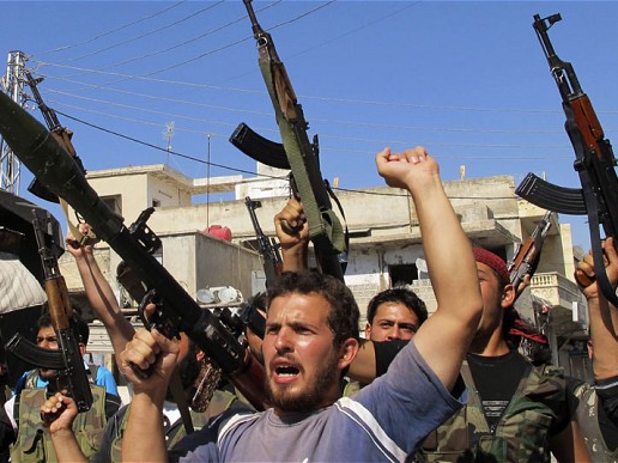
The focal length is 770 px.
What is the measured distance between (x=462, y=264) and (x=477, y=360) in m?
1.56

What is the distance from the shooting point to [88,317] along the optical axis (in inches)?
962

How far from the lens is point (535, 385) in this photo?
3.64 m

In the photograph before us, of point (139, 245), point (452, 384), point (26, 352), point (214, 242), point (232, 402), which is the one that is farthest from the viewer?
point (214, 242)

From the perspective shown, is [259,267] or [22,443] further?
[259,267]

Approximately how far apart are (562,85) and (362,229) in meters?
26.9

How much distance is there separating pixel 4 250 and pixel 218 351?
31.0 ft

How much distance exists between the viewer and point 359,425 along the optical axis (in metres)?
2.37

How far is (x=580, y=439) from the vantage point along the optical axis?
12.3 ft

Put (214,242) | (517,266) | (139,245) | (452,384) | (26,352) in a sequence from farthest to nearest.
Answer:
(214,242) → (517,266) → (26,352) → (139,245) → (452,384)

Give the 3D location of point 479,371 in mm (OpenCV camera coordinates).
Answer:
(832, 683, 3754)

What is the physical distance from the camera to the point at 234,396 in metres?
3.91

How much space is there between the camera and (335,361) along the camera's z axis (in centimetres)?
260

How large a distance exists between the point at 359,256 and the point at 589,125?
83.6ft

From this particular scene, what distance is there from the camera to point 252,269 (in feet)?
95.0

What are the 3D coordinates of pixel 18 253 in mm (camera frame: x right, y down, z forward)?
(-4481, 333, 11767)

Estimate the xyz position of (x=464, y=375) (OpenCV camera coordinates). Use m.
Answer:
(0.74, 0.69, 3.68)

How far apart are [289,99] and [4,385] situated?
3.03 m

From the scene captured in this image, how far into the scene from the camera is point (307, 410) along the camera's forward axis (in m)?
2.54

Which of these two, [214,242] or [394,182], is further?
[214,242]

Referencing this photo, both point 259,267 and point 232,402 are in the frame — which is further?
point 259,267

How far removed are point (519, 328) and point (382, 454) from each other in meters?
1.98

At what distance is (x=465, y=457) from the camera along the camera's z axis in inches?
132
